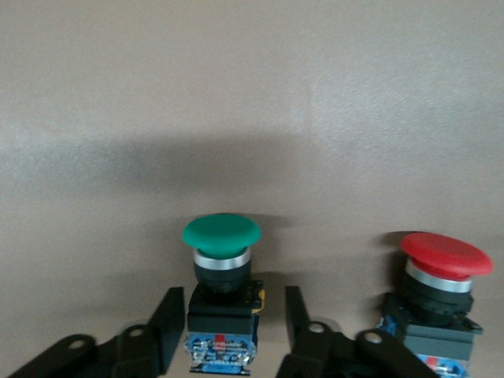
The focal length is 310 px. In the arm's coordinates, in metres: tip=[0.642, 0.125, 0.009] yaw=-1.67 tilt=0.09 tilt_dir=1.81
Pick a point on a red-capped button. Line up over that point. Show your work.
Red-capped button: pixel (446, 257)
Going straight down, the gripper lands at: (233, 301)
Gap right in the picture ≈ 0.100 m
Gap up in the picture ≈ 0.031 m
Picture right, in the arm's axes = (cos(yaw), sin(yaw)) = (cos(-1.67), sin(-1.67)) = (-0.099, -0.995)
Picture up, in the arm's axes = (-sin(yaw), cos(yaw)) = (0.995, -0.099)
Move = gap right * picture right + gap up * picture up = 0.100 * (-0.099, -0.995) + 0.031 * (0.995, -0.099) = (0.021, -0.103) m
New position = tip + move = (0.642, 0.125) + (0.021, -0.103) = (0.663, 0.022) m
Distance to move = sqrt(0.021^2 + (-0.103)^2) = 0.105 m
Lined up before moving (within 0.02 m)? 0.105 >= 0.02, so no
